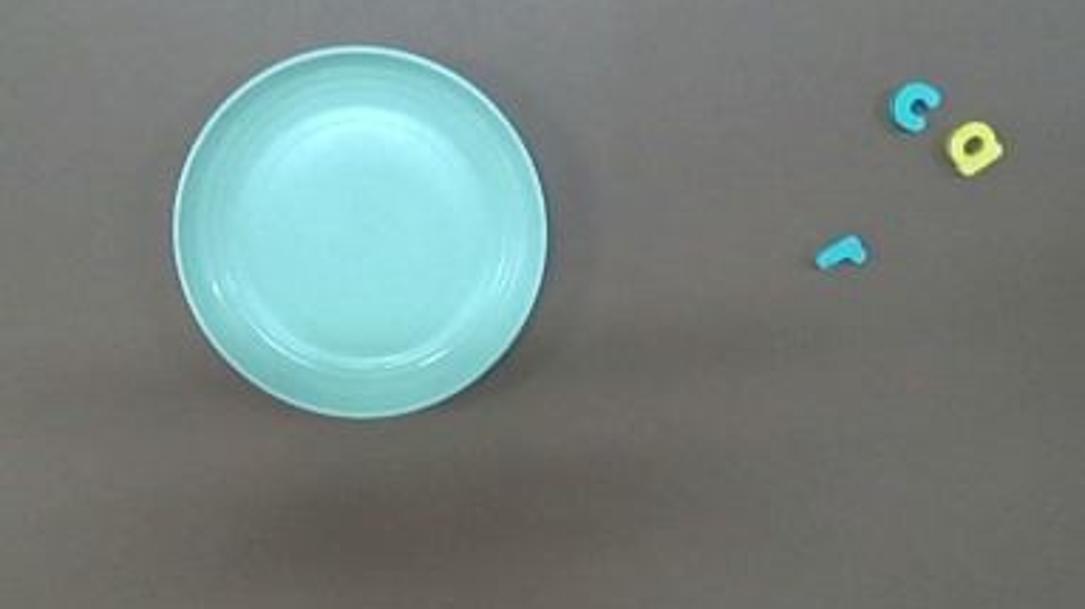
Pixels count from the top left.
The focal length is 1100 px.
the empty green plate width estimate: 0.20 meters
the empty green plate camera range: 0.60 meters
